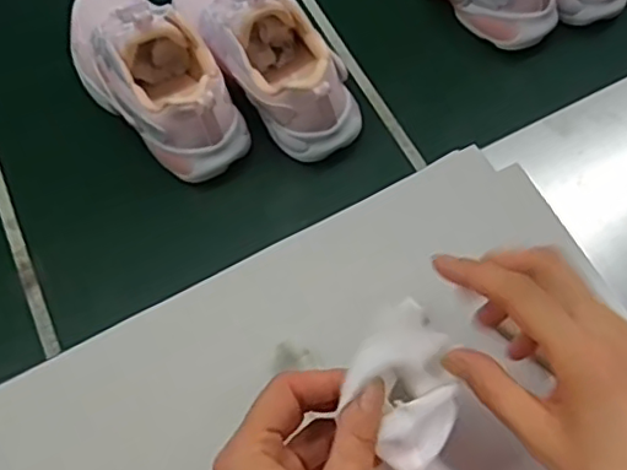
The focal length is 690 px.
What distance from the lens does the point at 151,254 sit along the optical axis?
55.3 cm

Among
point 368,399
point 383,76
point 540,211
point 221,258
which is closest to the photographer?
point 368,399

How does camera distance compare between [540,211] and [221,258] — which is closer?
[540,211]

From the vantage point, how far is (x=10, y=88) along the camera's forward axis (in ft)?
2.068

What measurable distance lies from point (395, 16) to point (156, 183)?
10.84 inches

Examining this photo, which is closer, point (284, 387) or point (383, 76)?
point (284, 387)

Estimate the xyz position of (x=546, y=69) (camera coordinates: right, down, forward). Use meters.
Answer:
(0.217, -0.154, 0.613)

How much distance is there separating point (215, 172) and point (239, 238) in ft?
0.196

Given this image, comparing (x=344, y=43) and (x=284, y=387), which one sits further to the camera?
(x=344, y=43)

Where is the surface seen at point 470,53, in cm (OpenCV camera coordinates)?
(14.7, -17.0, 62.4)

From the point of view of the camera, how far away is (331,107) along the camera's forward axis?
0.529 m

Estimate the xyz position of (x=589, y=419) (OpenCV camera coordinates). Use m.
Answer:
(0.114, 0.076, 0.280)

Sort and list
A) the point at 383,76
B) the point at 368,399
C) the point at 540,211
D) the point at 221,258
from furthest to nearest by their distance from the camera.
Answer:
1. the point at 383,76
2. the point at 221,258
3. the point at 540,211
4. the point at 368,399

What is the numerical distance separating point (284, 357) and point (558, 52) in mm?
412

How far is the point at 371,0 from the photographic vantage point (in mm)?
656

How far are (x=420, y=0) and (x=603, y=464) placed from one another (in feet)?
1.628

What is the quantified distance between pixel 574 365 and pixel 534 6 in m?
0.397

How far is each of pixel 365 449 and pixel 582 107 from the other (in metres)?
0.373

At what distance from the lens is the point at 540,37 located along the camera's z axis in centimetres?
59.3

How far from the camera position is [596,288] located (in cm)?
42.5

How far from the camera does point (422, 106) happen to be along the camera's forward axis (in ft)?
1.961

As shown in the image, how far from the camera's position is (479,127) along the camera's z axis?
58.2cm

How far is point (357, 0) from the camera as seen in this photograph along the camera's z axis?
655 mm
